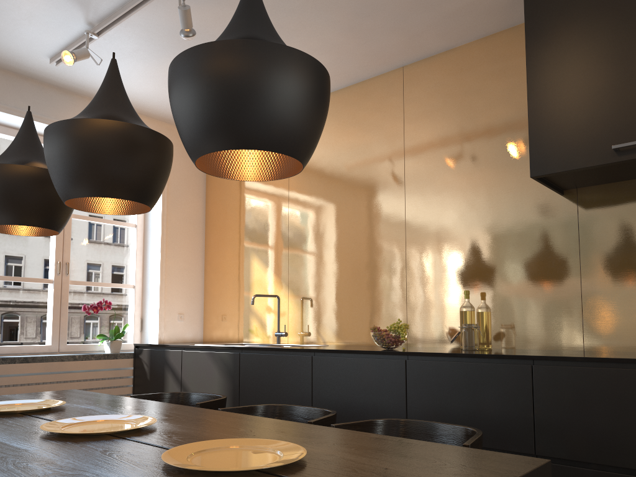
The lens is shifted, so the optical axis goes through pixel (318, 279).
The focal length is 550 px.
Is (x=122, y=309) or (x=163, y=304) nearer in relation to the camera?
(x=163, y=304)

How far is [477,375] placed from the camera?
252 cm

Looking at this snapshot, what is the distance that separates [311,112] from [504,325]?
7.42ft

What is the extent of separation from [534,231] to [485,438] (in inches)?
49.4

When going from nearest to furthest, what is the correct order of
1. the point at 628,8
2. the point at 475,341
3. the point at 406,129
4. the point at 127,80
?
1. the point at 628,8
2. the point at 475,341
3. the point at 406,129
4. the point at 127,80

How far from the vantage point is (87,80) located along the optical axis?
396 centimetres

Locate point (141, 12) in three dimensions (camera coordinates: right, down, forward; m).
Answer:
(-1.00, -1.51, 3.11)

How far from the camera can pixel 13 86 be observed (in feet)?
12.6

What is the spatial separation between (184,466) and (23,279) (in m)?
3.41

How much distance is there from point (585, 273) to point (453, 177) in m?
0.99

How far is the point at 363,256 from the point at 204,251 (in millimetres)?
1803

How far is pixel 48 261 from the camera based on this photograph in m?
47.3

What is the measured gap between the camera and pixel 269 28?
4.49ft

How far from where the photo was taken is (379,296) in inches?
148

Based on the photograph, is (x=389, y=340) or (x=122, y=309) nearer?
(x=389, y=340)

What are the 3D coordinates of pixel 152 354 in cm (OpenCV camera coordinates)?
(-128, 58, 424)

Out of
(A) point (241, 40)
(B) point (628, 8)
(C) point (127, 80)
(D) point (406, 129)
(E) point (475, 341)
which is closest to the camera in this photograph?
(A) point (241, 40)

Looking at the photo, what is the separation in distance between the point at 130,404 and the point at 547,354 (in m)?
1.86

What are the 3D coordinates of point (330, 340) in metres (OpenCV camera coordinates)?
(0.09, 0.44, 4.00)

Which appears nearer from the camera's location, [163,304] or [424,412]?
[424,412]

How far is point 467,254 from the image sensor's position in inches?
132

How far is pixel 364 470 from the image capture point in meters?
1.26

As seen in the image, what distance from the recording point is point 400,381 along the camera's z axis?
2.78 metres
